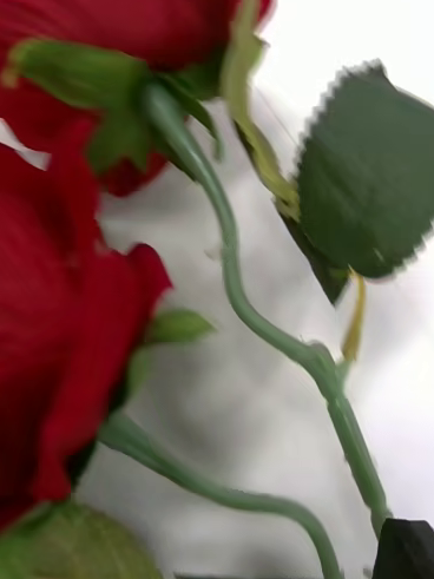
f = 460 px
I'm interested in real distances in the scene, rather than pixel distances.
The spot at pixel (x=117, y=202) and the spot at pixel (x=290, y=548) are 12.0 centimetres apart.
The spot at pixel (x=290, y=548) sits 13.1 centimetres from the camera.
Of the spot at pixel (x=219, y=442) and the spot at pixel (x=343, y=247), the one sitting further away is the spot at pixel (x=219, y=442).
Ranking the spot at pixel (x=329, y=113) and the spot at pixel (x=117, y=202) by depth, the farther comes out as the spot at pixel (x=117, y=202).
